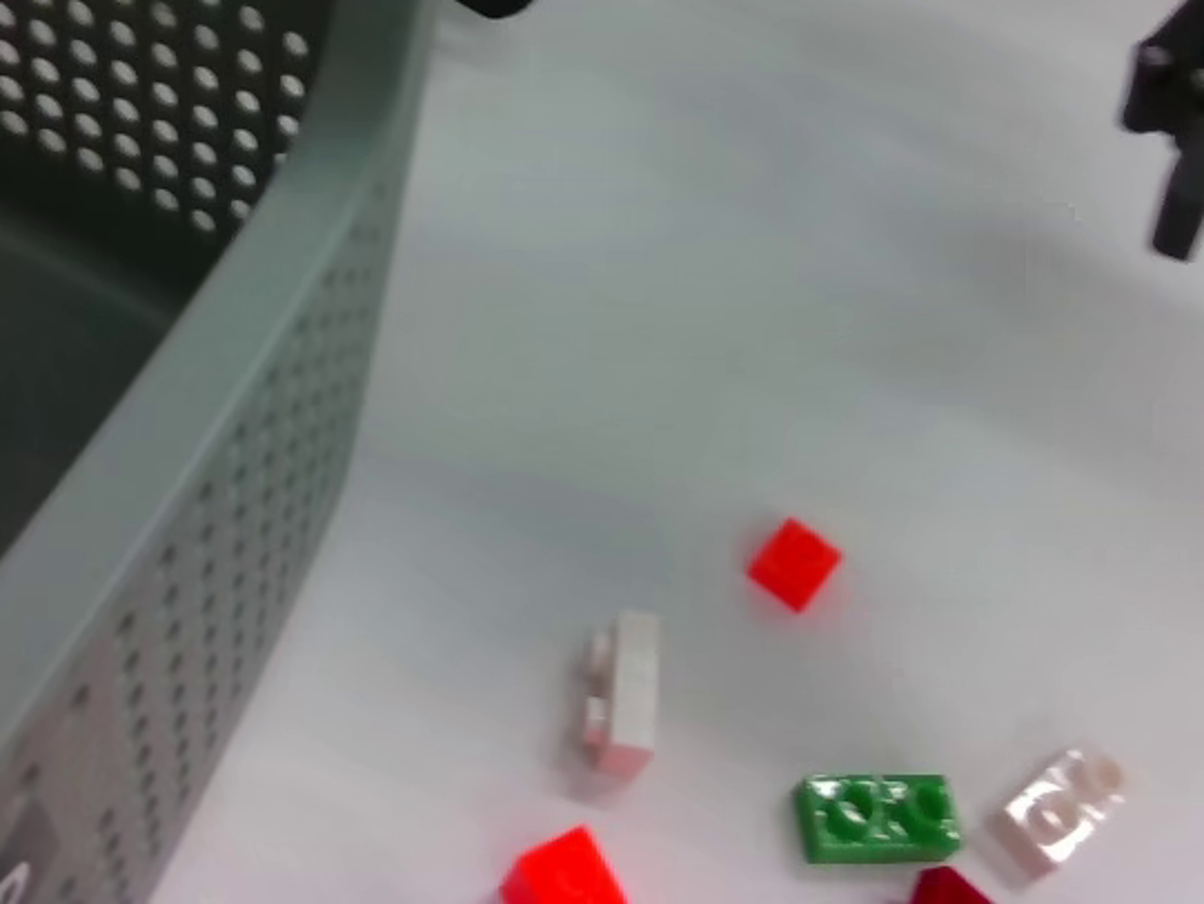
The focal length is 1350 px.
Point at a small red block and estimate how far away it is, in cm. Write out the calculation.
Position in the image: (795, 559)
Edges: (773, 591), (816, 535)
Size in pixels = sqrt((816 - 773)**2 + (591 - 535)**2) = 71 px
Physical size ~ 1.7 cm
Distance from the camera = focal length * physical size / size in pixels = 1350 * 1.7 / 71 = 32.3 cm
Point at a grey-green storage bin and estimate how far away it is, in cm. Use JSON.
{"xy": [114, 70], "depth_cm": 28.7}
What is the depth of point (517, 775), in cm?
28.7
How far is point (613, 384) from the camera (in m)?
0.356
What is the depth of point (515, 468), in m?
0.335
